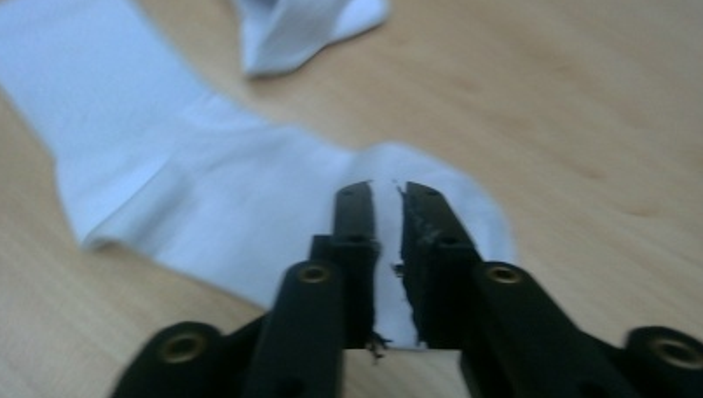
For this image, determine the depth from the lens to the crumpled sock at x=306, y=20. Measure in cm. Approx. 20.0 cm
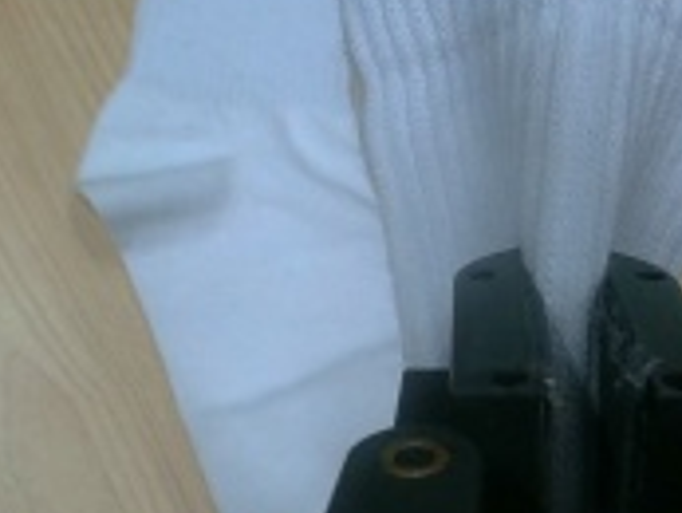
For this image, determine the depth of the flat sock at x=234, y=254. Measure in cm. Approx. 26.9 cm
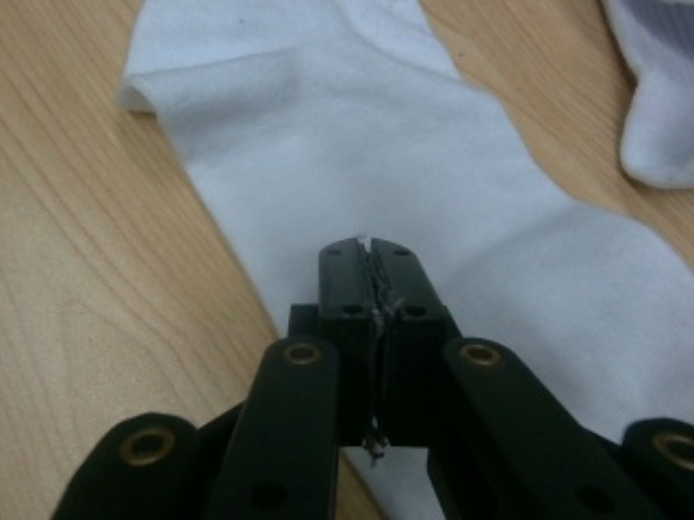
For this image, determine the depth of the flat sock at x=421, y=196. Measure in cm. Approx. 12.1 cm
